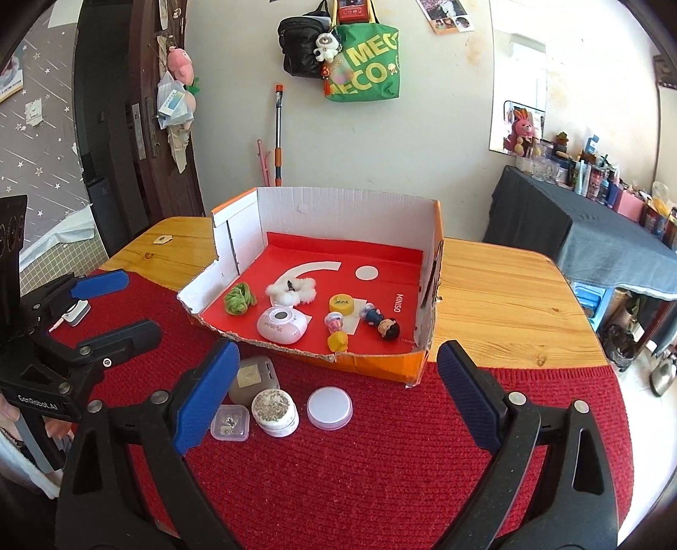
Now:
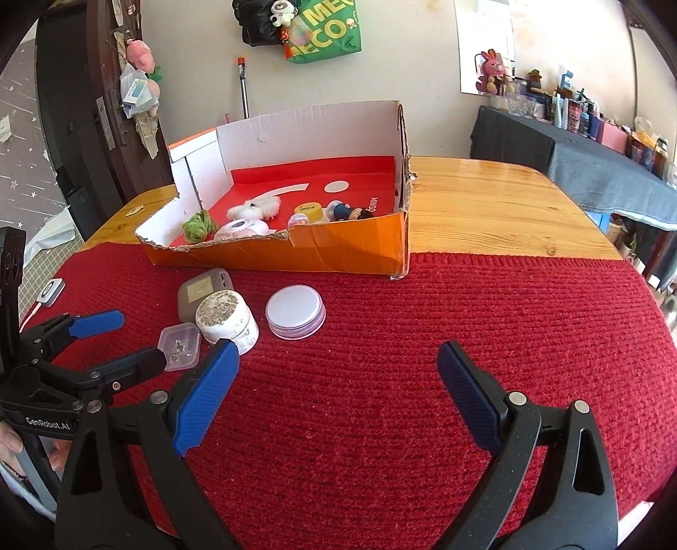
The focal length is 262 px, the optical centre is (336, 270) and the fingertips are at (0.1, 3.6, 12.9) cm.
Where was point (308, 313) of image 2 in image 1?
[341, 414]
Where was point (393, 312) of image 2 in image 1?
[403, 416]
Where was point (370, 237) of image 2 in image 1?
[396, 366]
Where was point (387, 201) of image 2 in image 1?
[411, 301]
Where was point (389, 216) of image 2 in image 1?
[414, 354]
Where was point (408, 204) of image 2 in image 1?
[431, 340]
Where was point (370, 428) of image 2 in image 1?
[377, 498]
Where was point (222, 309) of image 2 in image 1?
[276, 408]
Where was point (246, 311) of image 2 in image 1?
[294, 410]
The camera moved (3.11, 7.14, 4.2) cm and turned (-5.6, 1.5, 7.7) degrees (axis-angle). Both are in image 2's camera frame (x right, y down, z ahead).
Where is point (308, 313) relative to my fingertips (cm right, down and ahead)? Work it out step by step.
Same point in image 1: (341, 414)
Lens distortion: too large to triangulate
Depth ≈ 16.1 cm
Right of the camera = (x − centre x) × depth / focal length = (308 − 336) × 16.1 / 262 = -1.7 cm
Down from the camera = (y − centre y) × depth / focal length = (313 − 270) × 16.1 / 262 = 2.6 cm
Offset = (right, down, depth) − fingertips = (-1.7, 2.6, 16.1) − (0.1, 3.6, 12.9) = (-1.8, -1.0, 3.2) cm
Is that point where the fingertips would close? no
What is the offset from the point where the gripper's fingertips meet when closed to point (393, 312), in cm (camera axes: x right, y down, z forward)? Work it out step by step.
Same point in image 1: (403, 416)
Lens distortion: too large to triangulate
Depth ≈ 16.8 cm
Right of the camera = (x − centre x) × depth / focal length = (393 − 336) × 16.8 / 262 = 3.7 cm
Down from the camera = (y − centre y) × depth / focal length = (312 − 270) × 16.8 / 262 = 2.7 cm
Offset = (right, down, depth) − fingertips = (3.7, 2.7, 16.8) − (0.1, 3.6, 12.9) = (3.6, -0.9, 3.9) cm
Is that point where the fingertips would close? no
